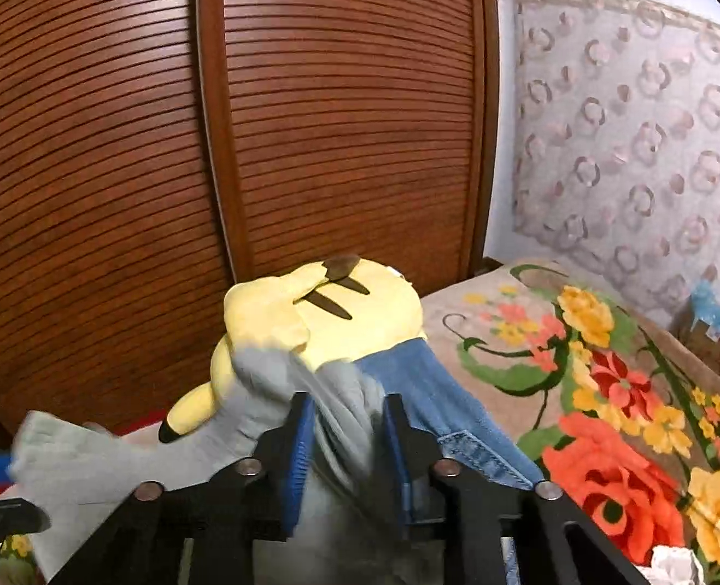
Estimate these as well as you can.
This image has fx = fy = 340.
How much distance separates the camera from the floral blanket located at (595, 382) in inches? ~24.3 inches
Is the pants located at (93, 470) nearer than 3.7 inches to the camera or not? True or false? False
Does the point at (593, 267) sit beyond the 30 inches mark from the camera? True or false? True
